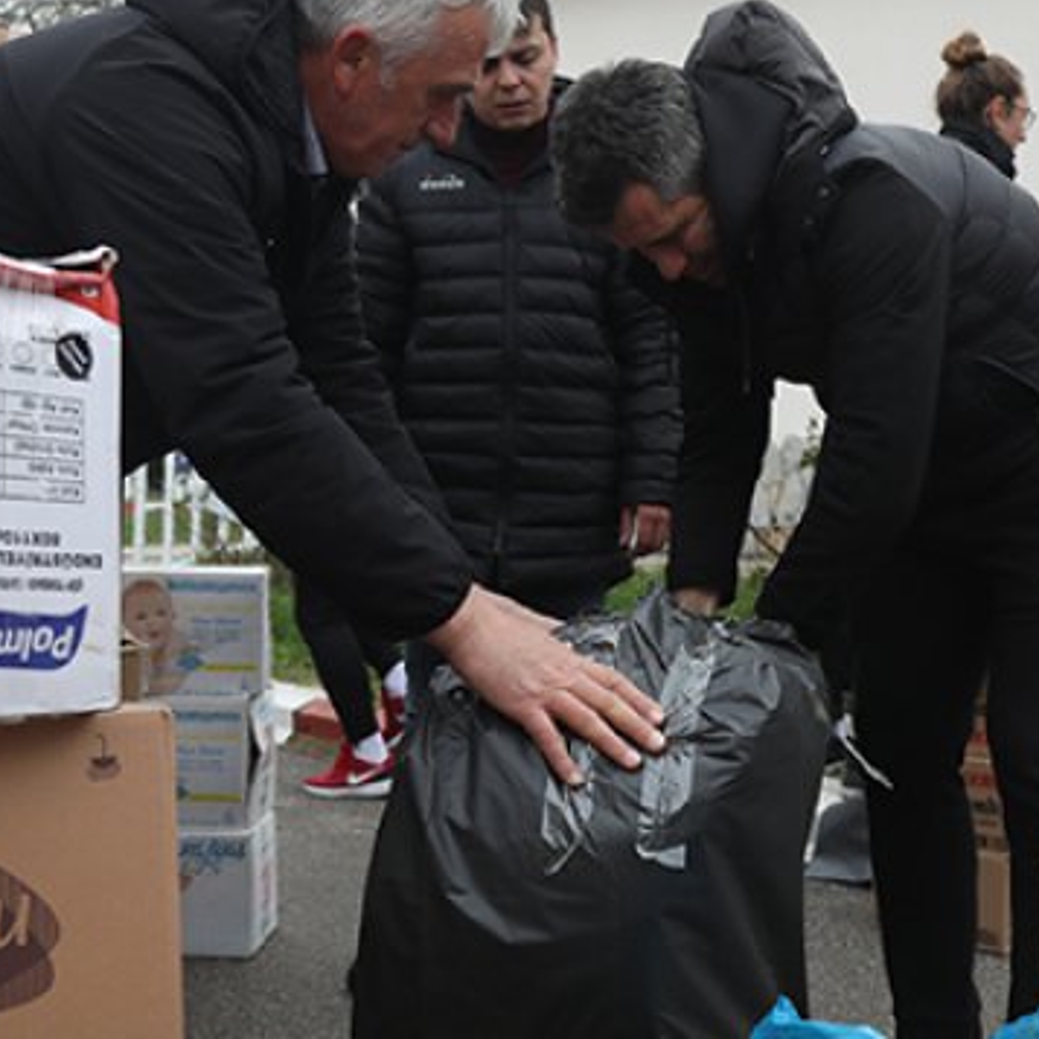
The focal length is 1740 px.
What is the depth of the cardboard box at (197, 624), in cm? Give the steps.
Opposite edges: (123, 626), (271, 626)
Actual size ≈ 32.6 cm
Size in pixels = 271 − 123 = 148 px
Distance from the camera = focal length × actual size / size in pixels = 1740 × 32.6 / 148 = 383.3 cm
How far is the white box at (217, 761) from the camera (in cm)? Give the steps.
Opposite edges: (222, 696), (222, 828)
Actual size ≈ 26.5 cm
Size in pixels = 828 − 696 = 132 px
Distance from the camera = focal length × actual size / size in pixels = 1740 × 26.5 / 132 = 349.3 cm
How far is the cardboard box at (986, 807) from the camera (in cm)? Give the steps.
Opposite edges: (974, 749), (994, 852)
Actual size ≈ 22.7 cm
Size in pixels = √((994 − 974)² + (852 − 749)²) = 105 px
Distance from the camera = focal length × actual size / size in pixels = 1740 × 22.7 / 105 = 376.2 cm
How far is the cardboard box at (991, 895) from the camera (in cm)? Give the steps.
Opposite edges: (990, 848), (994, 954)
Actual size ≈ 21.6 cm
Size in pixels = √((994 − 990)² + (954 − 848)²) = 106 px
Distance from the camera = focal length × actual size / size in pixels = 1740 × 21.6 / 106 = 354.6 cm
